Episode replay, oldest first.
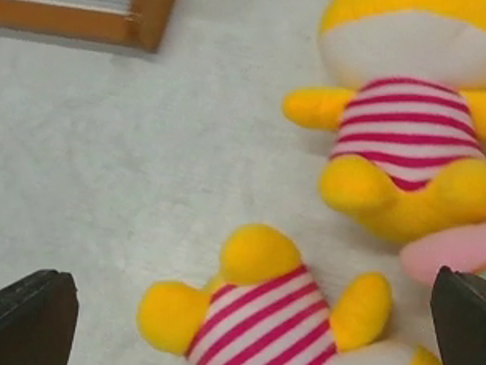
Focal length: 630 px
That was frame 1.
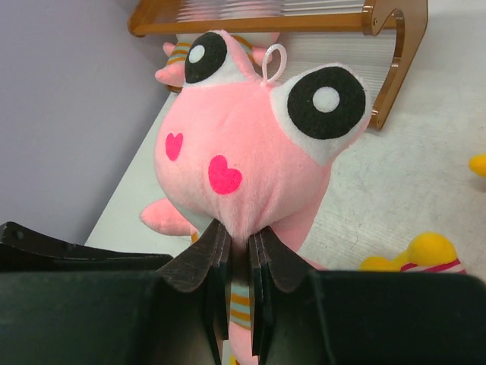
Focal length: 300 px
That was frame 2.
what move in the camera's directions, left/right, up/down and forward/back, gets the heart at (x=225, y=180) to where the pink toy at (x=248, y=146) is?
right 0.4 inches, then up 0.5 inches, then forward 0.0 inches
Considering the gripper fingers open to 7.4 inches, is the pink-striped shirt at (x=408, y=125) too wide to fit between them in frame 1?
no
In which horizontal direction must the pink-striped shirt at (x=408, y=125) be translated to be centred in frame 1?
left
